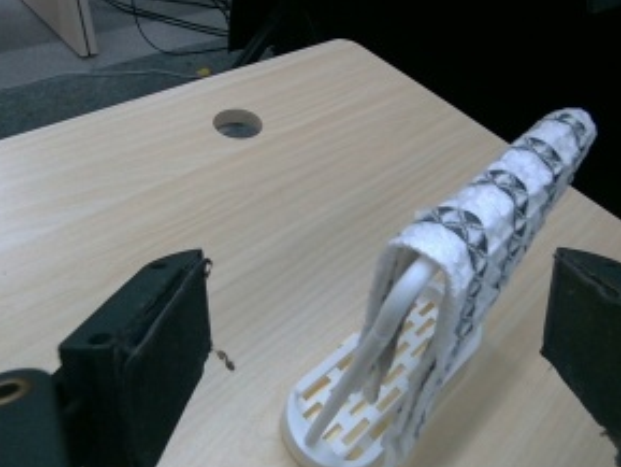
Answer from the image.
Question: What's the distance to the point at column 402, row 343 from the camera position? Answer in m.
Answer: 0.328 m

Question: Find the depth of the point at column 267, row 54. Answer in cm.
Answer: 156.7 cm

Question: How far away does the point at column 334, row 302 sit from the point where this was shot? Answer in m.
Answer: 0.356 m

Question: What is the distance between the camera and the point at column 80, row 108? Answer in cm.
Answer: 143.2 cm

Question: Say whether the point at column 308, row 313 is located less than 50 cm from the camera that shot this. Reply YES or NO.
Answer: YES

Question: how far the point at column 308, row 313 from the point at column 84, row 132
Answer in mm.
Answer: 270 mm

